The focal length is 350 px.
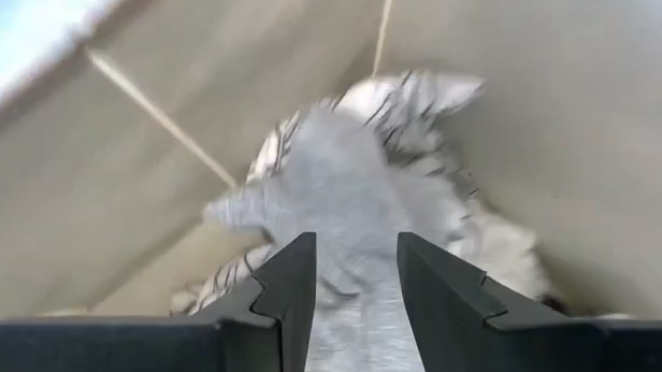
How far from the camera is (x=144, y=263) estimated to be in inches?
10.12

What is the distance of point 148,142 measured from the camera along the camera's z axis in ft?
0.591

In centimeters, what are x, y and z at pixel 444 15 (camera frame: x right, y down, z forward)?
(5.5, -8.3, 16.9)

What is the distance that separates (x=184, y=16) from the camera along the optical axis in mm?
143

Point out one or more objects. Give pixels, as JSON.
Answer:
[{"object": "black-and-white patterned garment", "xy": [415, 111]}, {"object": "light grey garment", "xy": [344, 197]}]

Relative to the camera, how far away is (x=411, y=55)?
0.209 metres

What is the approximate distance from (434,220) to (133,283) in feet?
0.729

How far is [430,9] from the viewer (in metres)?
0.175

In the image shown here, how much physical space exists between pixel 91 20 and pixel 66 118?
45mm

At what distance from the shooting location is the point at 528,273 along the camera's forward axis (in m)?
0.241

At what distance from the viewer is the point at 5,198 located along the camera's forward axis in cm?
15.4

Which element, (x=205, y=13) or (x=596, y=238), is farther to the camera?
(x=596, y=238)

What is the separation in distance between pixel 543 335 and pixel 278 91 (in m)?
0.189

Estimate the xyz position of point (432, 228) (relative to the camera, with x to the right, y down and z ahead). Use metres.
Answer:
(0.061, 0.026, 0.210)

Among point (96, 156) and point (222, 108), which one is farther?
point (222, 108)

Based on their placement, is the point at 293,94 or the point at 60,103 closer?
the point at 60,103

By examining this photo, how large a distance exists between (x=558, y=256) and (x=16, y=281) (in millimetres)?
338

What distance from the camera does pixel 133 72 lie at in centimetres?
14.6
